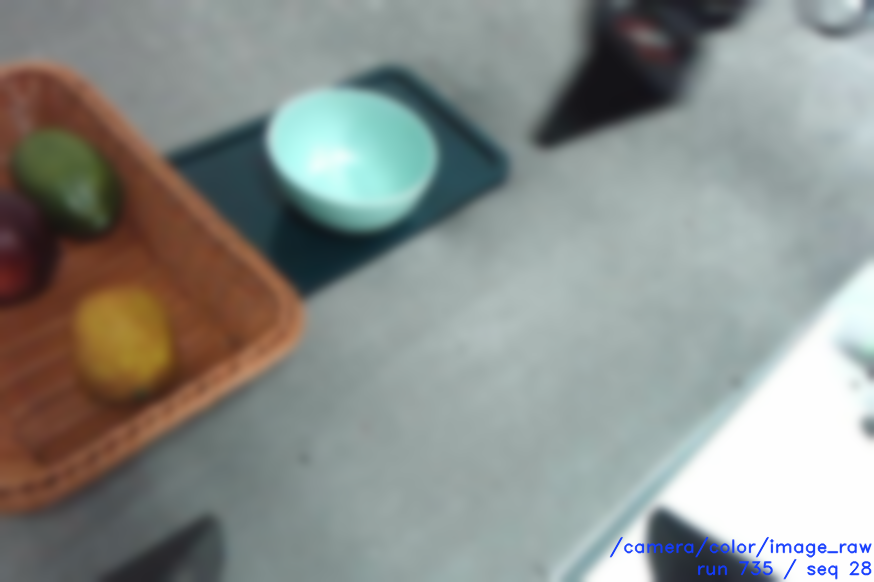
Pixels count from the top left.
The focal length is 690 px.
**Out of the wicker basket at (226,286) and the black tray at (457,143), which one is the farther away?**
The black tray

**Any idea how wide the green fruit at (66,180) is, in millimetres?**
48mm

